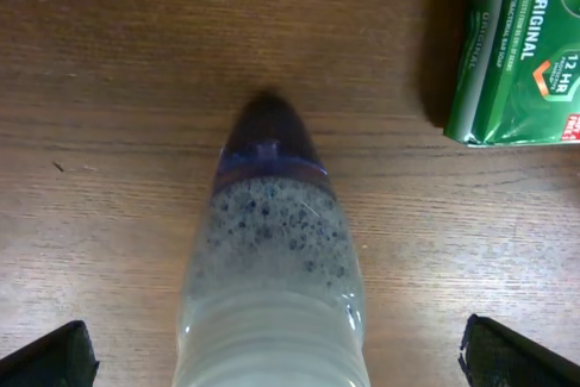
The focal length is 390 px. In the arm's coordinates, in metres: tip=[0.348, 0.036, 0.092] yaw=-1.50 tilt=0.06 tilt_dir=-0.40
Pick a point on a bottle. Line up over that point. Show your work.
Bottle: at (270, 341)
Going straight down, the gripper lands at: (276, 189)
Error right in the picture ≈ -0.002 m
Error up in the picture ≈ 0.015 m, after correcting for the viewing angle (in raw pixels, the point is below the landing spot)
Picture right, in the arm's axes = (cos(yaw), sin(yaw)) = (cos(-1.50), sin(-1.50)) = (0.071, -0.997)
Picture up, in the arm's axes = (-sin(yaw), cos(yaw)) = (0.997, 0.071)
Move = error right * picture right + error up * picture up = -0.002 * (0.071, -0.997) + 0.015 * (0.997, 0.071) = (0.015, 0.003) m
Target = tip + move = (0.348, 0.036) + (0.015, 0.003) = (0.363, 0.039) m
Distance to move = sqrt(0.015^2 + 0.003^2) = 0.015 m
Lined up already (within 0.02 m)? 0.015 < 0.02, so yes
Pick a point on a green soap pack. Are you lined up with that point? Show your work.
Green soap pack: at (546, 31)
Going straight down, the gripper lands at: (276, 189)
Error right in the picture ≈ 0.097 m
Error up in the picture ≈ 0.072 m
Picture right, in the arm's axes = (cos(yaw), sin(yaw)) = (cos(-1.50), sin(-1.50)) = (0.071, -0.997)
Picture up, in the arm's axes = (-sin(yaw), cos(yaw)) = (0.997, 0.071)
Move = error right * picture right + error up * picture up = 0.097 * (0.071, -0.997) + 0.072 * (0.997, 0.071) = (0.079, -0.092) m
Target = tip + move = (0.348, 0.036) + (0.079, -0.092) = (0.427, -0.056) m
Distance to move = sqrt(0.079^2 + (-0.092)^2) = 0.121 m
Lined up (within 0.02 m)? 0.121 >= 0.02, so no
